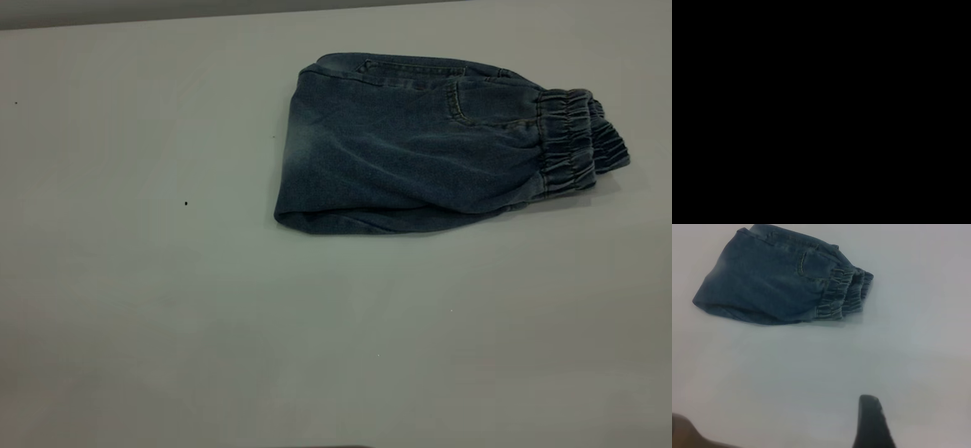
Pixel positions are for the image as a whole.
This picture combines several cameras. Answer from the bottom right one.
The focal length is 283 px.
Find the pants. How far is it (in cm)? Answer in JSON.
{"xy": [775, 285], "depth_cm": 54.3}
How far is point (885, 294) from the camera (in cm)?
54.2
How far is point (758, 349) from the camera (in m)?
0.48
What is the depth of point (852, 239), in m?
0.63
